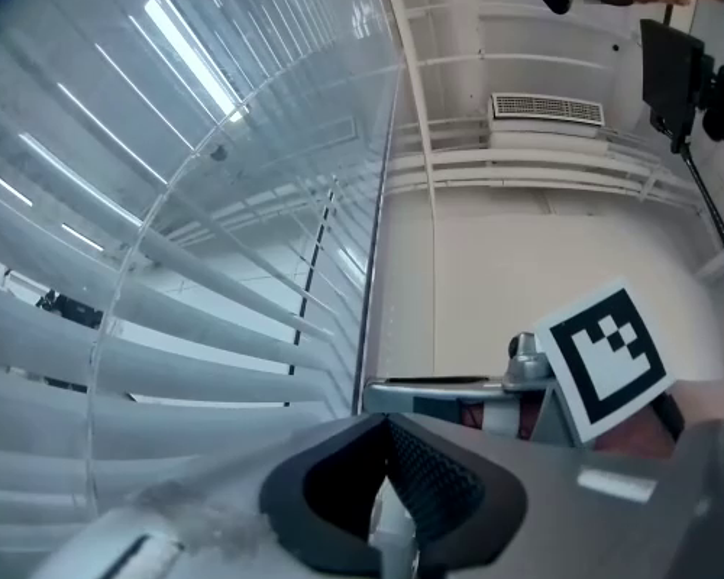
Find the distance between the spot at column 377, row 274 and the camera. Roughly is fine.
The camera is 21 cm from the spot at column 377, row 274.
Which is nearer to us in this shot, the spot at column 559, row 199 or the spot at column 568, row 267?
Looks like the spot at column 568, row 267.
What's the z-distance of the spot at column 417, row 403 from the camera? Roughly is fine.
The camera is 12 cm from the spot at column 417, row 403.
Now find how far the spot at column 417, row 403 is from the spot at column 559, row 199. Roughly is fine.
Around 230 cm.
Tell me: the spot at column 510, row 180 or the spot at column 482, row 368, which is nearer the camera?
The spot at column 482, row 368, it seems.
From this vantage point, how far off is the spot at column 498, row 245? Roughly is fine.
It's about 141 cm away.
